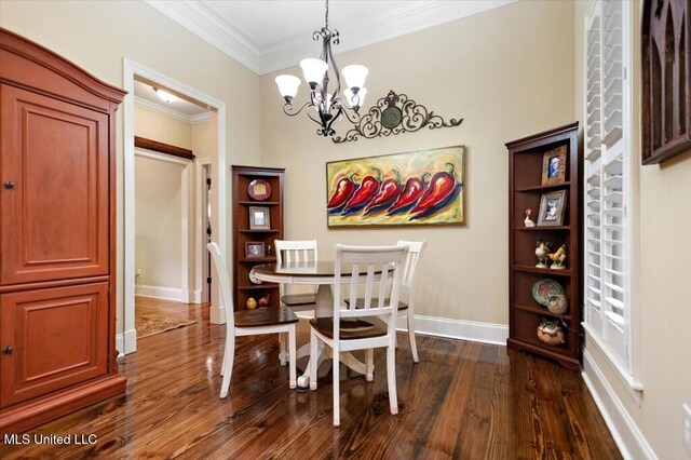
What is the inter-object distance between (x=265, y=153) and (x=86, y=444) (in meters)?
3.44

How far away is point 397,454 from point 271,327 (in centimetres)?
103

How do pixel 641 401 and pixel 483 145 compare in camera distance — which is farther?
pixel 483 145

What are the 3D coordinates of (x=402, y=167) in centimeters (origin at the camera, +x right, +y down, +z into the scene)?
(59, -64, 351)

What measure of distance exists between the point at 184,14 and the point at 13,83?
215 centimetres

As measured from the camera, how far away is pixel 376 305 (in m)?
2.92

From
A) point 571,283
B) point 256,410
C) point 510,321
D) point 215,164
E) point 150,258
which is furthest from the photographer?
point 150,258

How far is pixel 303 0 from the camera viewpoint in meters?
3.35

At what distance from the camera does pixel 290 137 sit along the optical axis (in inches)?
166

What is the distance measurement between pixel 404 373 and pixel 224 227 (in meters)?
2.52

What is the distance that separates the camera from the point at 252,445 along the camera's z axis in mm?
1612

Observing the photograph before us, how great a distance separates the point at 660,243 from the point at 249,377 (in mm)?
2373

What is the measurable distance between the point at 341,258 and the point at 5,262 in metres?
1.70

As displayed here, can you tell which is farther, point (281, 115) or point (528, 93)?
point (281, 115)

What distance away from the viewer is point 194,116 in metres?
5.18

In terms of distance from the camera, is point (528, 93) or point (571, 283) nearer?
point (571, 283)

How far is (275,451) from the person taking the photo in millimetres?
1564

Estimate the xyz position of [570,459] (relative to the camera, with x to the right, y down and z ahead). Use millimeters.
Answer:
(998, 1017, 1504)

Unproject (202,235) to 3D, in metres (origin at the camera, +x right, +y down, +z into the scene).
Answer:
(-2.16, 0.09, 5.12)

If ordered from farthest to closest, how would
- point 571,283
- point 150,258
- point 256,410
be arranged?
point 150,258 → point 571,283 → point 256,410

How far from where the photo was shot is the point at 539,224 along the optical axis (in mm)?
2752

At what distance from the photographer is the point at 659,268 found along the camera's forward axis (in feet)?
4.20

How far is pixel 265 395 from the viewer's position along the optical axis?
2109 mm
